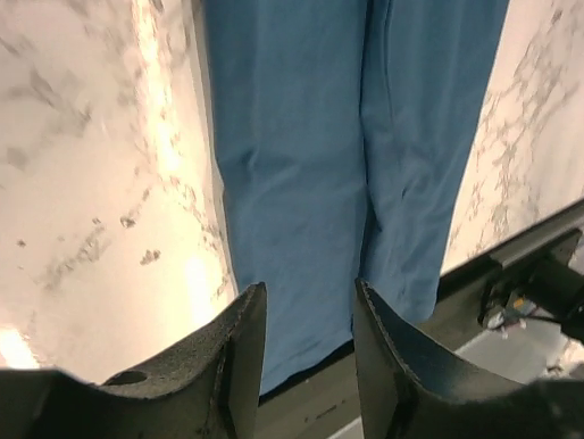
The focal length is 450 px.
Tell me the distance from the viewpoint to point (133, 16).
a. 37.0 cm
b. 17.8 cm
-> b.
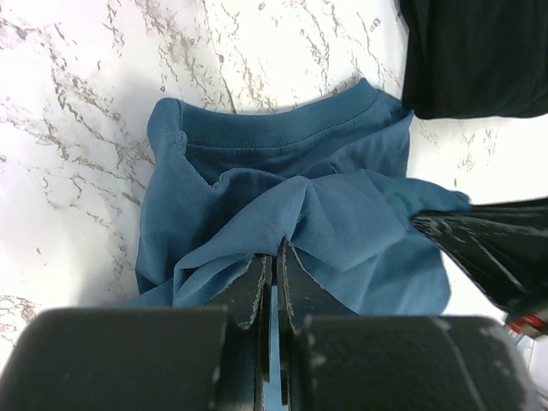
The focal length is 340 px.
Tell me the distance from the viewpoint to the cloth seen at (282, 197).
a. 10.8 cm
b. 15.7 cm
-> b.
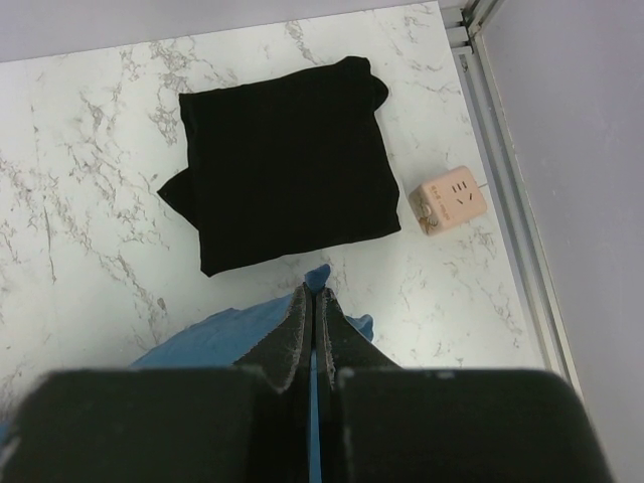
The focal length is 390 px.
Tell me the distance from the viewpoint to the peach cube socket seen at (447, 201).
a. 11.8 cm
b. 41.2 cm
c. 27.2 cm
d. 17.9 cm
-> b.
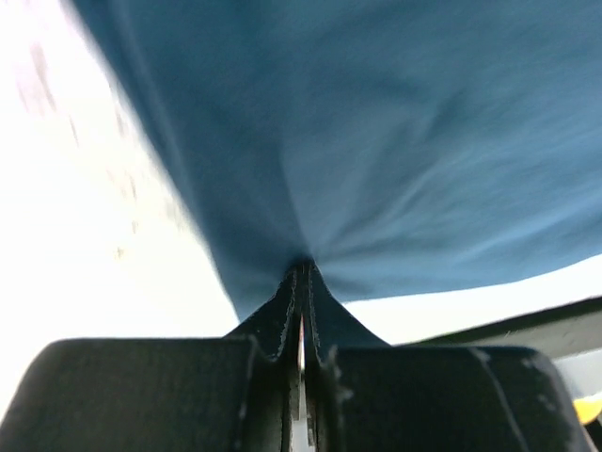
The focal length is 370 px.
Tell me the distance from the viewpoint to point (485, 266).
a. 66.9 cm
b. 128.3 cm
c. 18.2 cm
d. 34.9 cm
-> c.
